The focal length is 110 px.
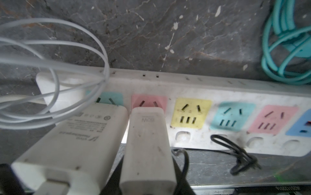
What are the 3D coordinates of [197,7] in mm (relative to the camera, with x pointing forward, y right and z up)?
(93, 42, 72)

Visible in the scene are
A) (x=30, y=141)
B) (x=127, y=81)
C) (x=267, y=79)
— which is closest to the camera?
(x=127, y=81)

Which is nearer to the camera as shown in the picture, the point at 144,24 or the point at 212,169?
the point at 144,24

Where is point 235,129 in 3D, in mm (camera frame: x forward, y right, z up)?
(114, 91, -32)

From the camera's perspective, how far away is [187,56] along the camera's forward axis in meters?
0.112

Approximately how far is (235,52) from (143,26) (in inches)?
3.69

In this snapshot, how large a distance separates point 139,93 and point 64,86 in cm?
6.6

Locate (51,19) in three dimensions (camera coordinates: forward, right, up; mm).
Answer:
(99, -89, 66)

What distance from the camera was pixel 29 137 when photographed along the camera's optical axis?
0.577 ft

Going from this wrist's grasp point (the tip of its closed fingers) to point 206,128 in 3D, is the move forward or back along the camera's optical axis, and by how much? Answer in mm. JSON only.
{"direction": "forward", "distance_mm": 19}

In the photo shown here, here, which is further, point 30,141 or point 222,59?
point 30,141

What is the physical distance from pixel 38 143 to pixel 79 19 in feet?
0.322

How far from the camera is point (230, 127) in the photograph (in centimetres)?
11.3

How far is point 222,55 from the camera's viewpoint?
0.111 meters

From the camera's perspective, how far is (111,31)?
0.103m

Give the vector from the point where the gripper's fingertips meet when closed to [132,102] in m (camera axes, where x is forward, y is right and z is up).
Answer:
(0.007, -0.014, 0.046)

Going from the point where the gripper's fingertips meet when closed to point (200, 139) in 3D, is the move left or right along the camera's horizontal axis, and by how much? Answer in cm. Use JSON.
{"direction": "right", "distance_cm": 5.8}

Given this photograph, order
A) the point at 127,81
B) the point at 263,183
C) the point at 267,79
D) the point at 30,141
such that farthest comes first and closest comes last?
the point at 263,183
the point at 30,141
the point at 267,79
the point at 127,81

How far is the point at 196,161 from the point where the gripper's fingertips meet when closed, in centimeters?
14.4

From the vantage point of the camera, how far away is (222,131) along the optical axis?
0.115m

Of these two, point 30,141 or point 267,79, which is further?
point 30,141

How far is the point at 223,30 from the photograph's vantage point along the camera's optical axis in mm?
101

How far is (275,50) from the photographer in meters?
0.106

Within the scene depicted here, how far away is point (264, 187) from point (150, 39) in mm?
358

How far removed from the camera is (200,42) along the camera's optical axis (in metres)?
0.105

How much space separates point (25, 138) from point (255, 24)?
33.1 centimetres

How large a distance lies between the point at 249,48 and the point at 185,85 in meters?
0.076
